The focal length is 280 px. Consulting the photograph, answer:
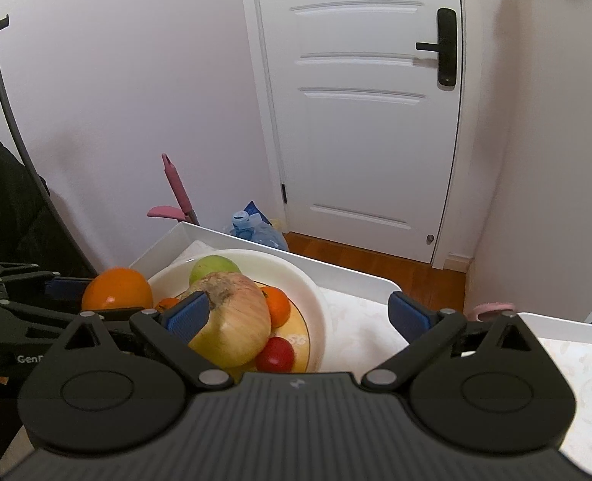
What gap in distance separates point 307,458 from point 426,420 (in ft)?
0.078

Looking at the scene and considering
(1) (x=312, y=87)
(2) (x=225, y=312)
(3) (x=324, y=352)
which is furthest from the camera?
(1) (x=312, y=87)

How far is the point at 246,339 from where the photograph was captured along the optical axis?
7.10 inches

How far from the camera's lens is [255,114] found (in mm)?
1142

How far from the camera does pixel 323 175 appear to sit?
1248mm

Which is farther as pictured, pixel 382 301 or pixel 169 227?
pixel 169 227

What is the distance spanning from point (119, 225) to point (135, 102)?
356 mm

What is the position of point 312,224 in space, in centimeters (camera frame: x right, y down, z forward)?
(8.6, -8.3, 146.3)

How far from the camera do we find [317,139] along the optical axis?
1.145 m

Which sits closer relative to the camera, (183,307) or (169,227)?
(183,307)

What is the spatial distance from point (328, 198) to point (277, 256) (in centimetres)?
106.2

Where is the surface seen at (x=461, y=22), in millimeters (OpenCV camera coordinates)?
(530, -687, 588)

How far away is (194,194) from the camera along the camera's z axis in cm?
96.6

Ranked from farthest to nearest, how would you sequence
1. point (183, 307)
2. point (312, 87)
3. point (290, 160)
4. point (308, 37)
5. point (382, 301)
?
point (290, 160), point (312, 87), point (308, 37), point (382, 301), point (183, 307)

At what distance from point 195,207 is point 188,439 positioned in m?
1.018

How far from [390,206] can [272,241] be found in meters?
0.566

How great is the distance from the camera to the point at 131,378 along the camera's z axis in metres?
0.052

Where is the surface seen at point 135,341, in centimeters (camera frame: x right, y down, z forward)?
(-5.1, 3.3, 7.7)

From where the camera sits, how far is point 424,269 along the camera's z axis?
50.03 inches

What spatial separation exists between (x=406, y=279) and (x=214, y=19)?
53.00 inches

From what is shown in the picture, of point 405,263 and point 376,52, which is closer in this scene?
point 376,52

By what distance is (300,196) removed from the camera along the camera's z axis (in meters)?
1.387

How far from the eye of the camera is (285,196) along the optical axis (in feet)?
4.670
